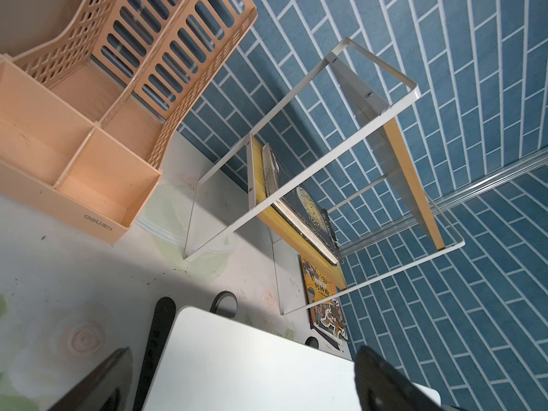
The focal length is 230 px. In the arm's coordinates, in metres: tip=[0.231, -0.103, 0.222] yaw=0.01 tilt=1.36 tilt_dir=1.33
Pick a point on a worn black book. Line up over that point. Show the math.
Worn black book: pixel (298, 209)
Going straight down, the gripper lands at: (53, 404)
Gap right in the picture ≈ 0.170 m
Gap up in the picture ≈ 0.231 m
Picture right, in the arm's axes = (cos(yaw), sin(yaw)) = (cos(0.01), sin(0.01)) = (1.000, 0.010)
Picture up, in the arm's axes = (-sin(yaw), cos(yaw)) = (-0.010, 1.000)
Move = gap right × picture right + gap up × picture up = 0.170 × (1.000, 0.010) + 0.231 × (-0.010, 1.000) = (0.168, 0.233) m
New position = tip + move = (0.231, -0.103) + (0.168, 0.233) = (0.399, 0.130) m
Distance to move = √(0.168² + 0.233²) = 0.287 m
Lined up before moving (within 0.02 m)? 0.287 ≥ 0.02, so no
